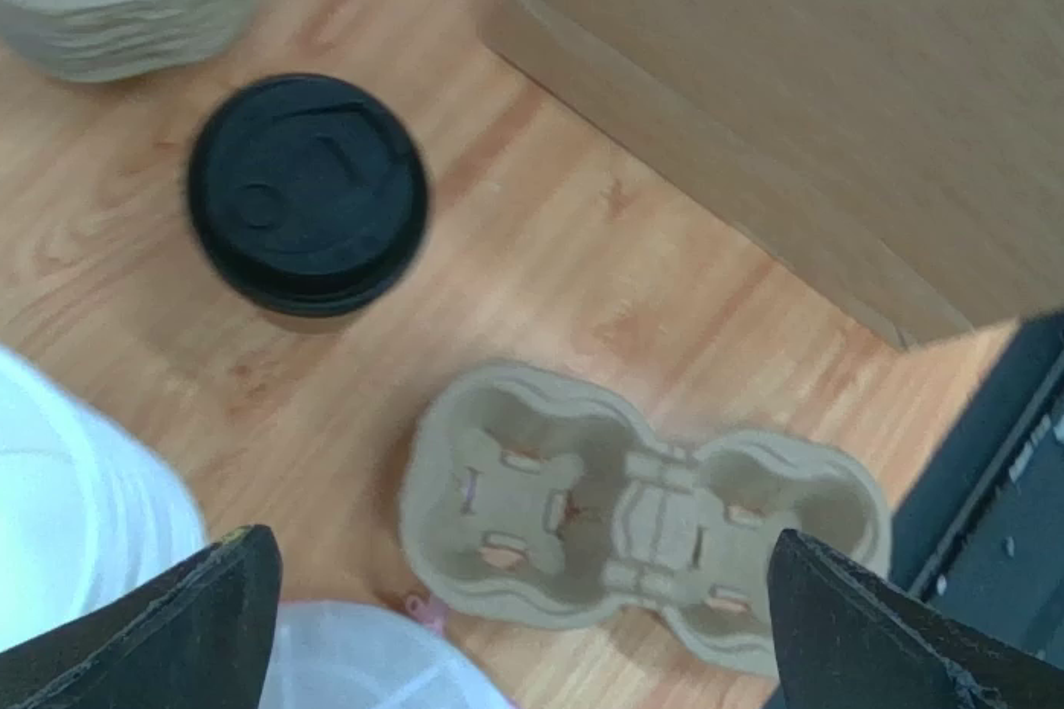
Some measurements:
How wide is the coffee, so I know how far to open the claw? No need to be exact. approx. 3 inches
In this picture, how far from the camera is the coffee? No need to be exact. approx. 14 inches
